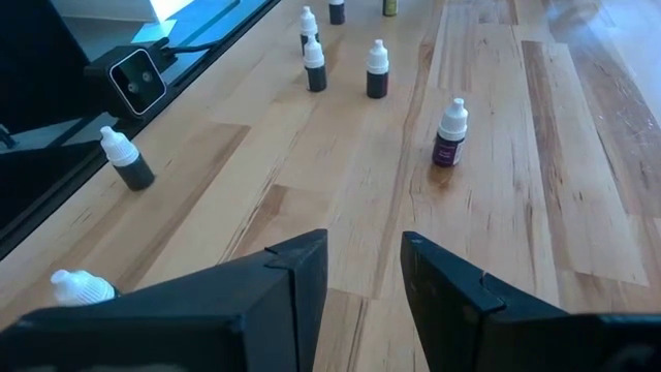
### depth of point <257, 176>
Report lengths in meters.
~0.241m

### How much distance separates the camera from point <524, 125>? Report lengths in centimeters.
~26.4cm

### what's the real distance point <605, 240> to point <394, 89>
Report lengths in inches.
~7.7in

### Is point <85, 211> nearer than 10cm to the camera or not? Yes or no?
no

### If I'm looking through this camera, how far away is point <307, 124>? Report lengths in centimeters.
~27.8cm

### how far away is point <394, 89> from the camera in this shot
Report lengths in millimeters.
~308mm

